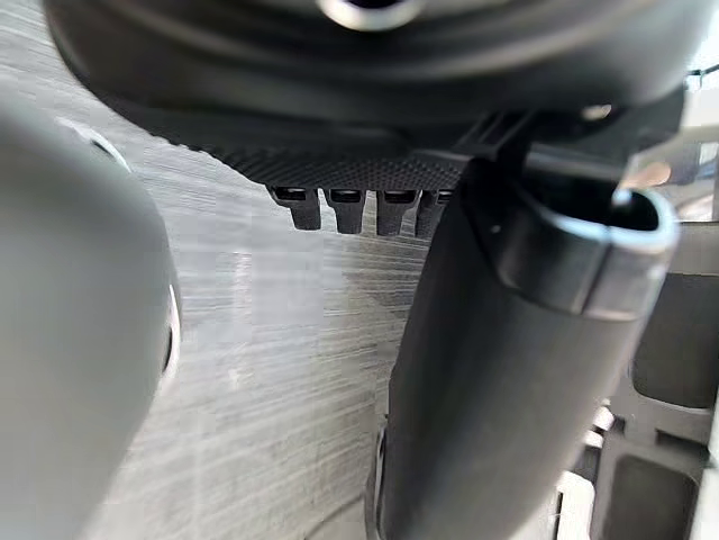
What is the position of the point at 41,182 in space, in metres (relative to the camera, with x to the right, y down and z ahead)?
(-0.177, -0.055, 0.171)

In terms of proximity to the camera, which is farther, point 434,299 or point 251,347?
point 251,347

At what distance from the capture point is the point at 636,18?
0.114 ft

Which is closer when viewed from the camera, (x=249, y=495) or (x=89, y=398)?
(x=89, y=398)

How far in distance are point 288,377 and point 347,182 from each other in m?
0.779

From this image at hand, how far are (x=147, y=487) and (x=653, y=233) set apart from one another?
2.588 feet

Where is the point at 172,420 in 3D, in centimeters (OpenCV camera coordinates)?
(-37.7, 24.1, 60.7)

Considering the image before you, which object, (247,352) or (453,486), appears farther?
(247,352)

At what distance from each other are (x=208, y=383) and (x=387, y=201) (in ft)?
2.197

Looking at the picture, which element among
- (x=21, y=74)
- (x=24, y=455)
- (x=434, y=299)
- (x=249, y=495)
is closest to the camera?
(x=434, y=299)

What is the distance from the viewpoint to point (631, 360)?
24.57 inches

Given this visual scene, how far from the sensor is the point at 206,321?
635 millimetres

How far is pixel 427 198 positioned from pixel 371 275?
875mm

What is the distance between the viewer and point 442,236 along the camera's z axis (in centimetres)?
5.9

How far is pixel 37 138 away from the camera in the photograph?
0.179 metres

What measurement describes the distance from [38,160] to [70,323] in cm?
8.8

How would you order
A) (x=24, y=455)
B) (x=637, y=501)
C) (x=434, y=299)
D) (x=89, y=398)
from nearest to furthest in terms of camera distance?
1. (x=434, y=299)
2. (x=24, y=455)
3. (x=89, y=398)
4. (x=637, y=501)

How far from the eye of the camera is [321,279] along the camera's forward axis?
33.13 inches

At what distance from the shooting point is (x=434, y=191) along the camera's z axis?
0.100 metres

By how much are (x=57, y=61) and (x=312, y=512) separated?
105.8cm

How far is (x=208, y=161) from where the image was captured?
607 mm

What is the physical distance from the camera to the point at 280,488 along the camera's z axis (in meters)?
0.814

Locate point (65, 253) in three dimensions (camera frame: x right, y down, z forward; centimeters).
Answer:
(-16.9, -1.8, 17.8)
